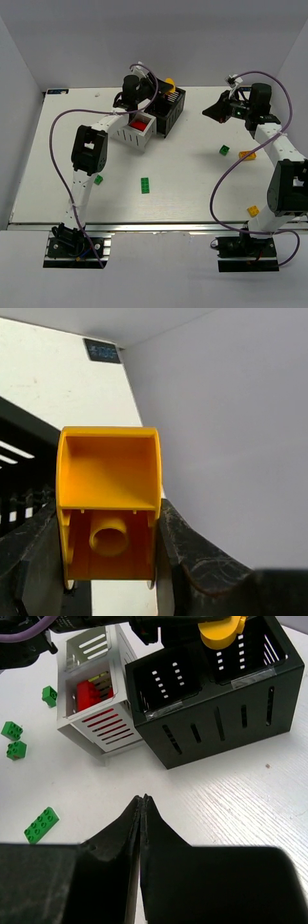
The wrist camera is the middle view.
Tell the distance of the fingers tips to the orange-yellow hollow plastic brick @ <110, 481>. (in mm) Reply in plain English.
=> The orange-yellow hollow plastic brick @ <110, 481> lies roughly 27 mm from the fingertips.
